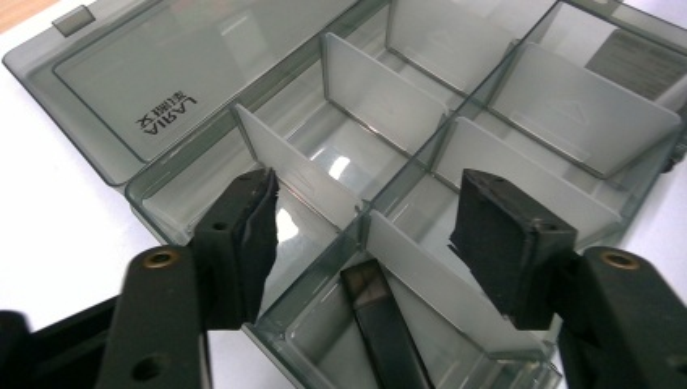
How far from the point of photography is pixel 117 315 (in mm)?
53

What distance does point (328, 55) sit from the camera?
0.505ft

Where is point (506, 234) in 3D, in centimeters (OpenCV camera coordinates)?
(3.4, 0.8, 7.4)

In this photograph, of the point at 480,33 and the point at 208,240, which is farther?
the point at 480,33

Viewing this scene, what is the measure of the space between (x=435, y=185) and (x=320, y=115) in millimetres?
66

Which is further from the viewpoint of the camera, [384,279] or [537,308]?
[384,279]

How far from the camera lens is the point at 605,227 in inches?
4.43

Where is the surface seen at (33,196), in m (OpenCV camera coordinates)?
(-0.144, 0.001, 0.162)

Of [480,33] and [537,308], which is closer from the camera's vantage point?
[537,308]

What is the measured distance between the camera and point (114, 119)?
0.592ft

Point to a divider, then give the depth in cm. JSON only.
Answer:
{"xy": [313, 174], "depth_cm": 12.3}

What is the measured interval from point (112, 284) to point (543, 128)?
202 mm

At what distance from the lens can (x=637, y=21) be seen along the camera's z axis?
0.152m

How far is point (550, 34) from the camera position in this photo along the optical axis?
0.201 m

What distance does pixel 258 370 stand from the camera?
0.425 ft

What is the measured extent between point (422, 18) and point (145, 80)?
0.150 m

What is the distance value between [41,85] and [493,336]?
0.822 ft

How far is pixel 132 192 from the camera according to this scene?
0.118m
